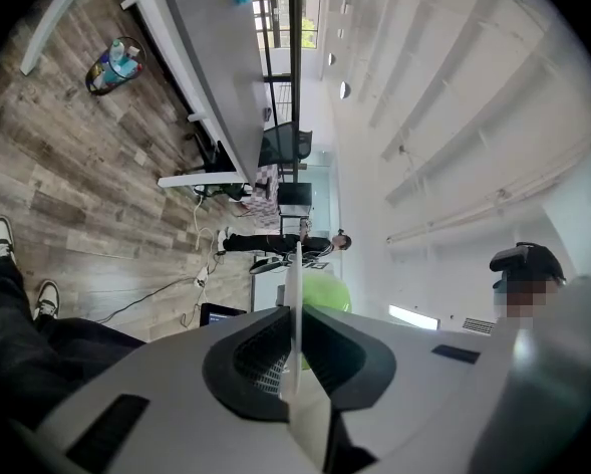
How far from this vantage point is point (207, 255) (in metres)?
1.442

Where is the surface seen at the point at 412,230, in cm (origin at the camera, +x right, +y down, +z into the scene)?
(227.2, -11.6, 250.6)

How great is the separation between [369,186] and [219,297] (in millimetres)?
4088

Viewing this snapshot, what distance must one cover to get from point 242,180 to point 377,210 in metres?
3.752

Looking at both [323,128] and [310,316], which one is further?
[323,128]

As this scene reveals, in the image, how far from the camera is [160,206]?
0.807m

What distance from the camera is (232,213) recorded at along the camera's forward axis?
6.419 ft

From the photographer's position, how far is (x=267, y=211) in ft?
5.801

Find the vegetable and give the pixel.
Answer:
[329, 295]

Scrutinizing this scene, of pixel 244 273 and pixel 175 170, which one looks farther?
pixel 244 273

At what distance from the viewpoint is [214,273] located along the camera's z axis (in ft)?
5.186

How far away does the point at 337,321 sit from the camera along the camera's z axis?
0.081 m

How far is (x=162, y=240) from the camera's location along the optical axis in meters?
0.850

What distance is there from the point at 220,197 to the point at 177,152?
760 mm

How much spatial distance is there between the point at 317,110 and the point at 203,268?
16.399 ft

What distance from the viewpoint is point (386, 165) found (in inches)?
125.47

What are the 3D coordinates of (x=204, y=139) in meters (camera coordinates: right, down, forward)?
(-0.826, -0.880, 1.100)

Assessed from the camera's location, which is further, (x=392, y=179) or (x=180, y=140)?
(x=392, y=179)

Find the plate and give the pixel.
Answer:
(299, 275)
